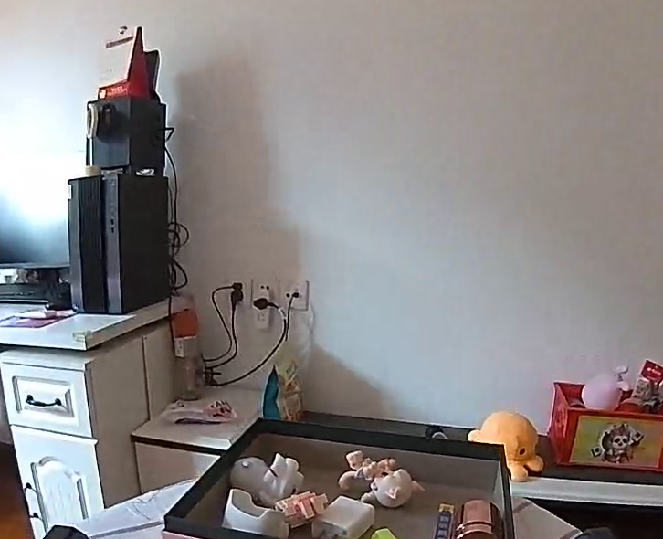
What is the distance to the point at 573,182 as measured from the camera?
4.821 ft

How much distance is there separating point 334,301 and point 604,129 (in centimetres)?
93.5

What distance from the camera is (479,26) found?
149.4 centimetres

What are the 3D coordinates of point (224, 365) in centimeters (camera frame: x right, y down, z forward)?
(-33.1, 29.2, 169.6)

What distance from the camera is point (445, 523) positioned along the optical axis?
47.0 cm

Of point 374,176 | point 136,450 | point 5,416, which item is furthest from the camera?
point 5,416

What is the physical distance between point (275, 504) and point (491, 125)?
1299mm

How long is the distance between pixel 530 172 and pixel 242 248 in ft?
2.827

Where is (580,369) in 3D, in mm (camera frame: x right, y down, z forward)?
(719, 266, 1496)

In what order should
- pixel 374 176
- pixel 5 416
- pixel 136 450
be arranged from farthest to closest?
pixel 5 416 > pixel 374 176 > pixel 136 450

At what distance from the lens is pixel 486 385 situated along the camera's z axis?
5.109ft

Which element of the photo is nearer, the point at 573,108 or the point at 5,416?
the point at 573,108

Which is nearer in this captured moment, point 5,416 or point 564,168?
point 564,168

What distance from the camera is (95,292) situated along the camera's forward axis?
1.416 meters

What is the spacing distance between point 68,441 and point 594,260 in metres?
1.481

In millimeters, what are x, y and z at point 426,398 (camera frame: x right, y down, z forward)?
(277, 372, 1598)

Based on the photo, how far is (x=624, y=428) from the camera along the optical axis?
4.178 ft

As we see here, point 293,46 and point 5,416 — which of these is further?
point 5,416

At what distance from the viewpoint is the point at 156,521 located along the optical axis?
1.613ft

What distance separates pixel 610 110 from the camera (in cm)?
143.3

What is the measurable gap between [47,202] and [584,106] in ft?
5.373

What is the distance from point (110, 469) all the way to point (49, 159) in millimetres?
996

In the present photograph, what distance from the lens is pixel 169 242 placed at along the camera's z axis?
170.2 centimetres
